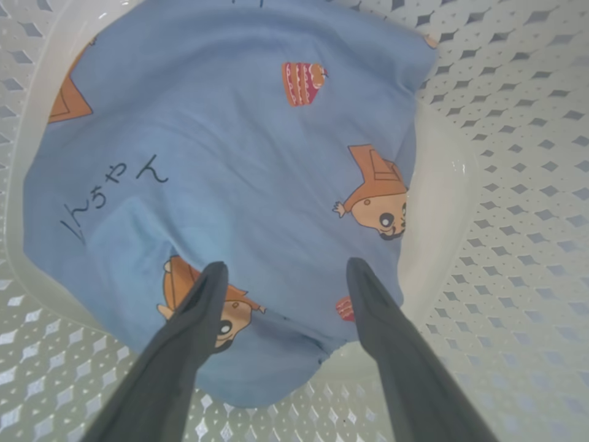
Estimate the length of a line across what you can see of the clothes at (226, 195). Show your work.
True span ≈ 16.9 cm
Edge pixels: (30, 168), (405, 220)
Span in the image = √((405 − 30)² + (220 − 168)²) = 379 px
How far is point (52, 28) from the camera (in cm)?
12.4
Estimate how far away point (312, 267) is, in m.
0.131
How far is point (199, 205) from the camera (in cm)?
11.8
